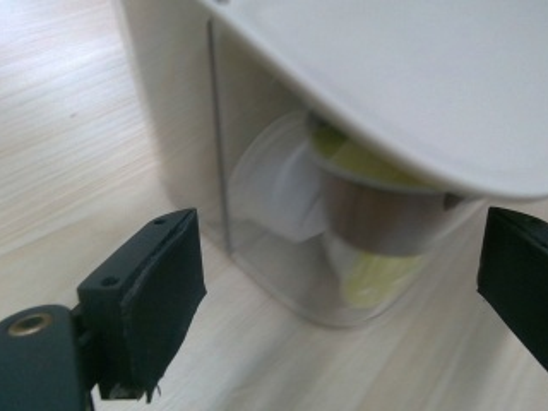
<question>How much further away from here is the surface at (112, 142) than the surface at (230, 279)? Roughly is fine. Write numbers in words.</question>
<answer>Forty-six millimetres</answer>
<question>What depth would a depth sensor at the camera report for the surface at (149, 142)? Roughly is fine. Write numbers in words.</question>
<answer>Two hundred twenty-six millimetres</answer>
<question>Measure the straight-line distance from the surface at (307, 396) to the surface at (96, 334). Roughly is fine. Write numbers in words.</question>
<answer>One hundred nine millimetres</answer>
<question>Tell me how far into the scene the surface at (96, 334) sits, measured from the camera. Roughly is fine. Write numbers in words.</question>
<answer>Sixty-five millimetres</answer>
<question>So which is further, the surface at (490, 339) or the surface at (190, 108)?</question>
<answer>The surface at (490, 339)</answer>
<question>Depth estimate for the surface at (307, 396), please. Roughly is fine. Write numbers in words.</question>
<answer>One hundred forty-nine millimetres</answer>
